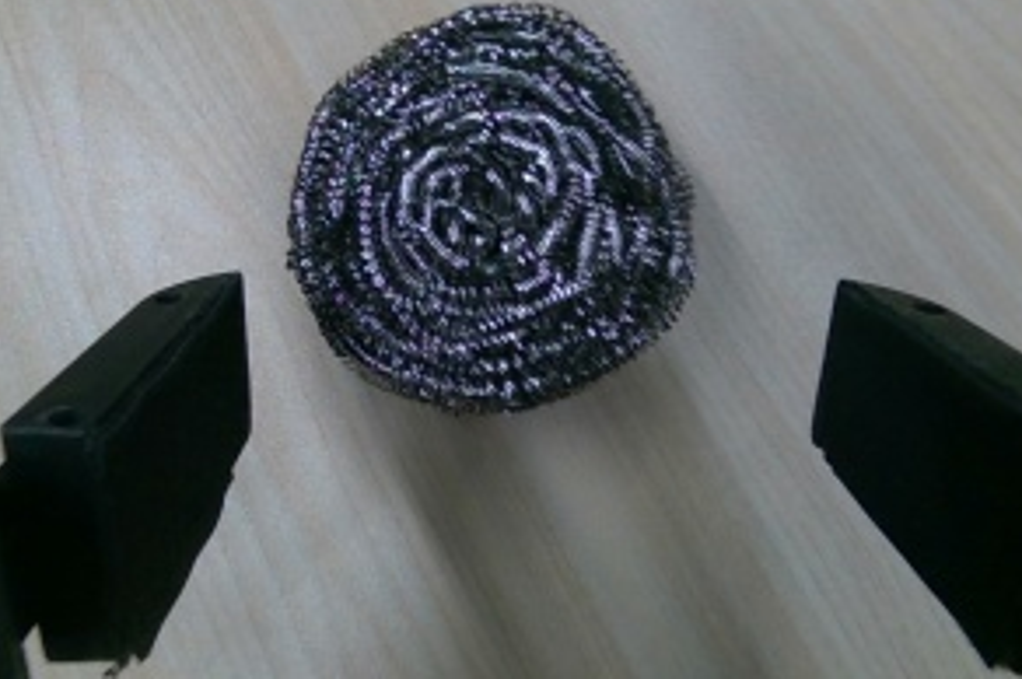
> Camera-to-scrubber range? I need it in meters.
Roughly 0.099 meters.
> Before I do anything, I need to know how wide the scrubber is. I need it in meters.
The scrubber: about 0.055 meters.
